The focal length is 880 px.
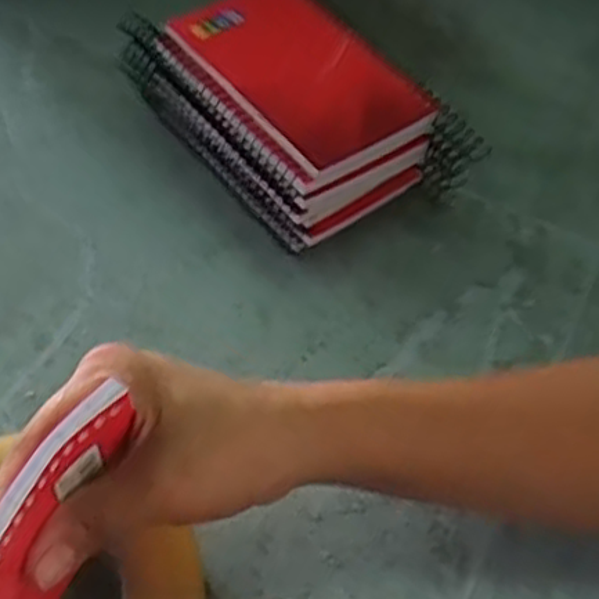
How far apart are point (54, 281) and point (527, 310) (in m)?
0.243

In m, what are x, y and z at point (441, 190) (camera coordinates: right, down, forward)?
(0.077, -0.059, 0.484)

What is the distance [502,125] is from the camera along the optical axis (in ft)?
1.702

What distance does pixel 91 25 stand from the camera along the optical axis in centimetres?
55.4

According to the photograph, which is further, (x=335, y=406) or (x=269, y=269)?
(x=269, y=269)

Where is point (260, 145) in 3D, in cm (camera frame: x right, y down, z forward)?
(-1.9, -7.4, 42.6)

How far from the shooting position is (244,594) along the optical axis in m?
0.359

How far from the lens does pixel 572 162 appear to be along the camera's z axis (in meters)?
0.516

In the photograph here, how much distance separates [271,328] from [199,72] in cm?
13.6

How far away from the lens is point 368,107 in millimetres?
431

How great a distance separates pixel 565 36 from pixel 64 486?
1.472 ft

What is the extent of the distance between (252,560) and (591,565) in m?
0.145

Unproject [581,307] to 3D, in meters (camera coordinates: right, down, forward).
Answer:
(0.144, 0.004, 0.461)

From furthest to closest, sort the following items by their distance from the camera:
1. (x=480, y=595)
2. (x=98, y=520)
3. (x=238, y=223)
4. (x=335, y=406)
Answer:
(x=238, y=223) > (x=480, y=595) > (x=335, y=406) > (x=98, y=520)

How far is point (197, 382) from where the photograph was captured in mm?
294

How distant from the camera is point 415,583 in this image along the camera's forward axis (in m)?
0.373

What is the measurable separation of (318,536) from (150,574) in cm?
8.8

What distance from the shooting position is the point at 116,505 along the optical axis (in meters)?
0.274

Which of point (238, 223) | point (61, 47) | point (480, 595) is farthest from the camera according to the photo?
point (61, 47)

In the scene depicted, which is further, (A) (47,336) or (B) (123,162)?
(B) (123,162)

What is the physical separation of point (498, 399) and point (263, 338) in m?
0.139

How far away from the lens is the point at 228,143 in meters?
0.449

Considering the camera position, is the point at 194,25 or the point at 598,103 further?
the point at 598,103
